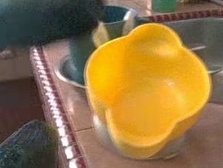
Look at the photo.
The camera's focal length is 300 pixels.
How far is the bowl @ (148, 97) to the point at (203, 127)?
7.1 cm
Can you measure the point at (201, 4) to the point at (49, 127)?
75.4 cm
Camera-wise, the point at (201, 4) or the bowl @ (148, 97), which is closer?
the bowl @ (148, 97)
